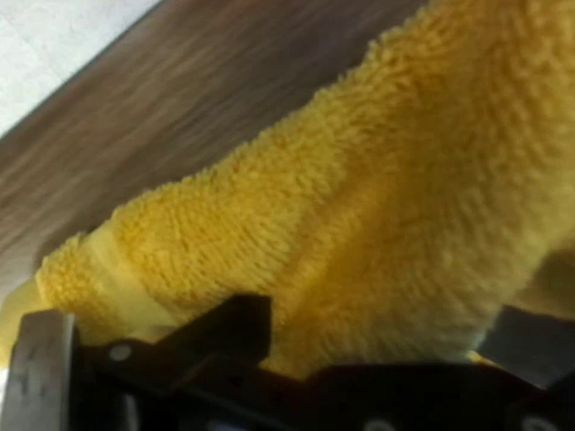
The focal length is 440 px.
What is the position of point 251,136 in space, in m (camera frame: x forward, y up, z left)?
(0.121, 0.022, 0.010)

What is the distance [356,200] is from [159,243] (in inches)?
2.14

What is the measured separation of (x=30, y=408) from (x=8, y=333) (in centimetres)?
6.3

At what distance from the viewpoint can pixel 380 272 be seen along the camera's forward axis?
0.353ft

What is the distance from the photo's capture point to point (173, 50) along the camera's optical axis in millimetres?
109

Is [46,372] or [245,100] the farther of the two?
[245,100]

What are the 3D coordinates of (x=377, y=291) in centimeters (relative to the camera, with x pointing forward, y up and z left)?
(10.7, -1.9, -2.2)

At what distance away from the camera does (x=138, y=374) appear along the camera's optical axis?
89 millimetres

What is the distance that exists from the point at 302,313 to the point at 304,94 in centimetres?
5.9

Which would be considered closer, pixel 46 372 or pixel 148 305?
pixel 46 372

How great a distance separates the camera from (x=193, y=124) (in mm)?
118

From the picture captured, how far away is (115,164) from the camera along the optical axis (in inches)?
4.80

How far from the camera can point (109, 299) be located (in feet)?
0.403

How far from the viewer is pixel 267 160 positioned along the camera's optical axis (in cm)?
11.5

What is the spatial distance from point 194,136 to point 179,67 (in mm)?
18

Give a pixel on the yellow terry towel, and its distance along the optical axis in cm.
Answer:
(257, 240), 11.7 cm

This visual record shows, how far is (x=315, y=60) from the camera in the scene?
0.113 meters
